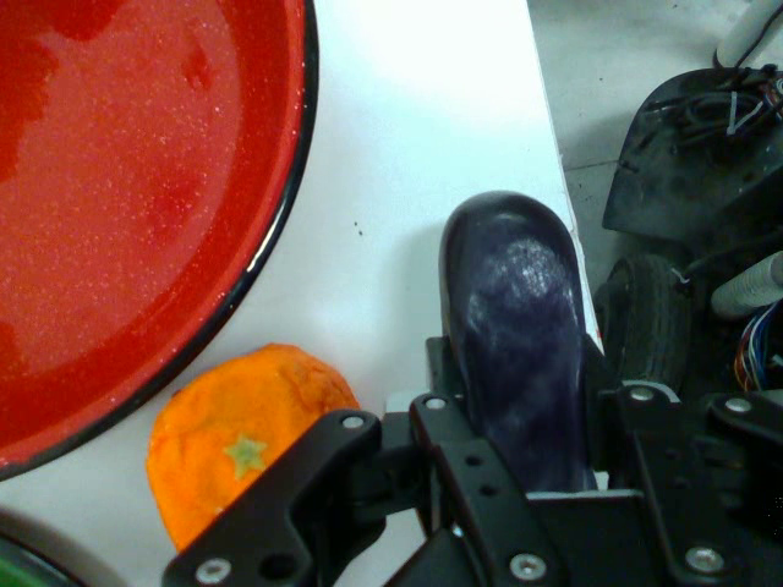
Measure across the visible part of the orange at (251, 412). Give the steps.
Actual span ≈ 5.1 cm
Edges: (152, 492), (316, 360)
Span in the image = √((316 - 152)² + (492 - 360)²) = 211 px
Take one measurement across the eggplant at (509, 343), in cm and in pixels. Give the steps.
Actual span ≈ 3.0 cm
Edges: (452, 349), (582, 337)
Span in the image = √((582 - 452)² + (349 - 337)²) = 131 px
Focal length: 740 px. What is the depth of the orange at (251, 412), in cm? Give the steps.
Distance from the camera = focal length · actual span / span in the image = 740 · 5.1 / 211 = 17.9 cm
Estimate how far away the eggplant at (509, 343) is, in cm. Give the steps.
Distance from the camera = focal length · actual span / span in the image = 740 · 3.0 / 131 = 16.9 cm
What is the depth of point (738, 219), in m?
0.618
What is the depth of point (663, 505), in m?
0.106
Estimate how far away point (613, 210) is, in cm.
66.5
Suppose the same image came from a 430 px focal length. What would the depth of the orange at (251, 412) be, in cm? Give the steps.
Distance from the camera = focal length · actual span / span in the image = 430 · 5.1 / 211 = 10.4 cm
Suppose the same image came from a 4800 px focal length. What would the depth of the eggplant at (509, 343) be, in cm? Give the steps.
Distance from the camera = focal length · actual span / span in the image = 4800 · 3.0 / 131 = 109.9 cm
